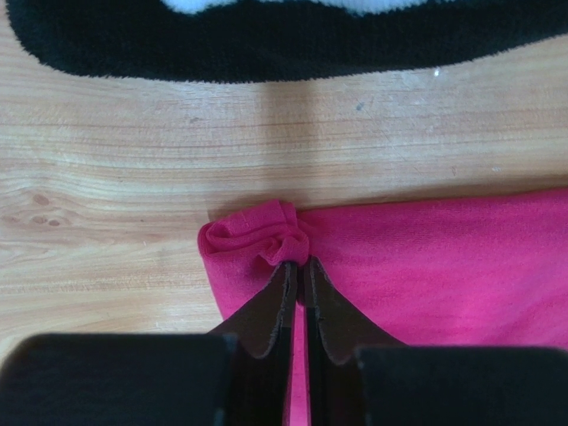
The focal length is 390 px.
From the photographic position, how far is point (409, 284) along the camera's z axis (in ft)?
0.542

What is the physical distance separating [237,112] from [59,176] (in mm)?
72

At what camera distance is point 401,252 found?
0.494 ft

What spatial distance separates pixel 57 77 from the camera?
12.1 cm

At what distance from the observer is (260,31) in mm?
88

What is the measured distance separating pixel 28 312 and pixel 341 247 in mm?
157

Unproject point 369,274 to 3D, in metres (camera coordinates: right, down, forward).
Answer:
(0.036, 0.026, 0.161)

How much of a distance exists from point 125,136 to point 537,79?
13.5 centimetres

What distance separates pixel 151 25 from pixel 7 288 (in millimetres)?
152

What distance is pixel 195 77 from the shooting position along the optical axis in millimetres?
108

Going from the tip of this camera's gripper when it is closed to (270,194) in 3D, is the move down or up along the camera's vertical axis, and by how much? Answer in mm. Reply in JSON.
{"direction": "up", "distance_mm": 27}

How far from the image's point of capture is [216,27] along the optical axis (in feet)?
0.301

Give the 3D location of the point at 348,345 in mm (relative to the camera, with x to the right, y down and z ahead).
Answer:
(12, 24, 69)

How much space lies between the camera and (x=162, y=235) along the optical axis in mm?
159

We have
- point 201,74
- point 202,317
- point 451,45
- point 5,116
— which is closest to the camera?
point 451,45

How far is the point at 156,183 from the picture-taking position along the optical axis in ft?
0.472

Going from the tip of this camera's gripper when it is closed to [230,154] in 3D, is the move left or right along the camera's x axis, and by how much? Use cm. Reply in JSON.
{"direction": "left", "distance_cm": 2.5}

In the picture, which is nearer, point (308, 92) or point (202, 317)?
point (308, 92)

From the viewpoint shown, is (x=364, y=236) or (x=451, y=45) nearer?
(x=451, y=45)

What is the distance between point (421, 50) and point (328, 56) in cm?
2.1

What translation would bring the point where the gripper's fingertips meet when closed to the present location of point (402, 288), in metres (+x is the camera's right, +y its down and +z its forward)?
(0.046, 0.013, 0.018)

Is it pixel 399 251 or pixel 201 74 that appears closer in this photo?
pixel 201 74

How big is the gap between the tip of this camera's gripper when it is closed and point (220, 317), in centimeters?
6.5

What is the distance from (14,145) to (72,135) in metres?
0.022

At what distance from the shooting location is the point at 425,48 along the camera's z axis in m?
0.083

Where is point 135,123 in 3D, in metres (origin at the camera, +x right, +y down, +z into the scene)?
(-0.049, -0.030, 0.130)

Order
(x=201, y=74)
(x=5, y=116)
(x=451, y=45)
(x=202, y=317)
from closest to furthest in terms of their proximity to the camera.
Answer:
1. (x=451, y=45)
2. (x=201, y=74)
3. (x=5, y=116)
4. (x=202, y=317)
